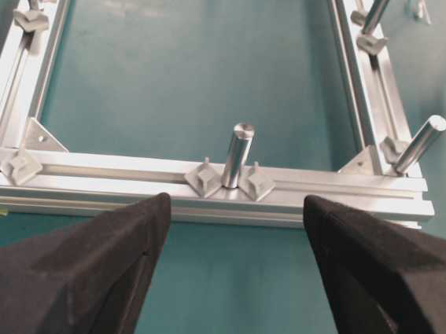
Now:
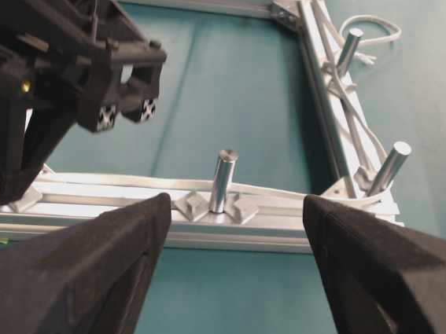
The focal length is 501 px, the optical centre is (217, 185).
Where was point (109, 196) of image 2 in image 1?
[116, 167]
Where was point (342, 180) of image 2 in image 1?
[367, 150]
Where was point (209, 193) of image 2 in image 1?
[223, 166]
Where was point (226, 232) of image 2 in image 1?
[239, 208]
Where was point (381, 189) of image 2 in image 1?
[411, 164]
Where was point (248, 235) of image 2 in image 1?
[263, 212]
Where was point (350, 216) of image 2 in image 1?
on the gripper
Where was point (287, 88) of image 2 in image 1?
[311, 39]
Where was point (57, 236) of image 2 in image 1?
on the gripper
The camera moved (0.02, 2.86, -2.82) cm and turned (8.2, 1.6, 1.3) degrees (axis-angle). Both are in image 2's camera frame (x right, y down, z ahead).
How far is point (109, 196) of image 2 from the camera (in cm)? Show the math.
In image 1: (116, 167)
Lens distortion: small
With the camera's turn undone = (116, 167) rotated by (-8.2, -1.6, -1.3) degrees = (101, 242)
Shift in y = 242 − 196 = 46 px
Pixels from centre = 242 − 185 = 57 px
Depth = (focal length × move down − pixels from centre × move ahead) / shift = (501 × 2.86 − 57 × (-2.82)) / 46 = (1432.86 − (-160.74)) / 46 = 1593.6 / 46 = 34.6 cm
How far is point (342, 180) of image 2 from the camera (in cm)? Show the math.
In image 1: (367, 150)
Lens distortion: small
With the camera's turn undone = (367, 150) rotated by (-8.2, -1.6, -1.3) degrees = (352, 219)
Shift in y = 219 − 180 = 39 px
Pixels from centre = 219 − 185 = 34 px
Depth = (focal length × move down − pixels from centre × move ahead) / shift = (501 × 2.86 − 34 × (-2.82)) / 39 = (1432.86 − (-95.88)) / 39 = 1528.74 / 39 = 39.2 cm
